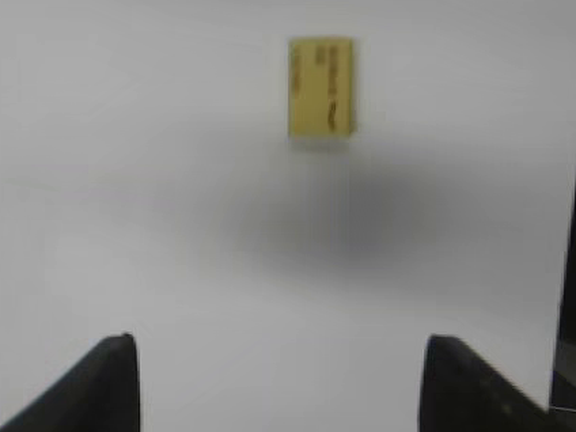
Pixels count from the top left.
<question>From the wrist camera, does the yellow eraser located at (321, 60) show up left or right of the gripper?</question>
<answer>right</answer>
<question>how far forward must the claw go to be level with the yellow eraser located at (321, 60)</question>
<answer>0.121 m</answer>
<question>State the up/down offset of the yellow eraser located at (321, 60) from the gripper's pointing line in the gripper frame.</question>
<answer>0.042 m up</answer>
